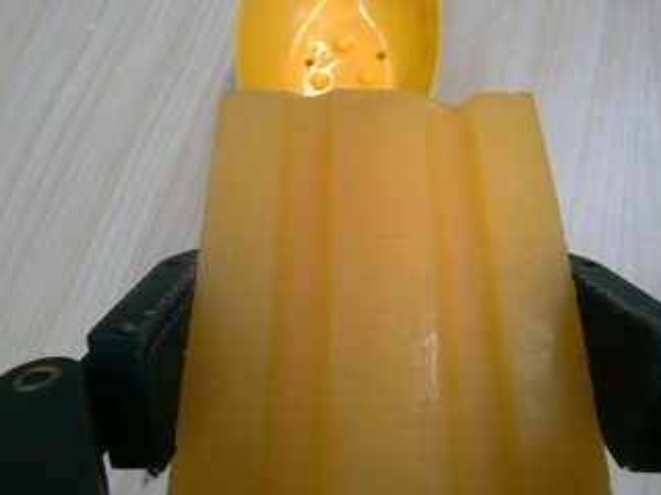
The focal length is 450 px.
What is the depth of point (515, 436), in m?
0.070
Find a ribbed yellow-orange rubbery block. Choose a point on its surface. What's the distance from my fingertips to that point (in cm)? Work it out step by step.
Where the fingertips would meet: pixel (373, 277), depth ≈ 11.4 cm
Ribbed yellow-orange rubbery block: pixel (387, 378), depth ≈ 7.3 cm
Forward = object depth - fingertip depth = 7.3 - 11.4 = -4.1 cm
Right of the fingertips ≈ -0.1 cm
Down from the fingertips ≈ 1.4 cm
Straight-line distance = √(forward² + right² + down²) = √((-4.1)² + (-0.1)² + 1.4²) = 4.3 cm
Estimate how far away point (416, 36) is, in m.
0.203
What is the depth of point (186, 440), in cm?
7.1
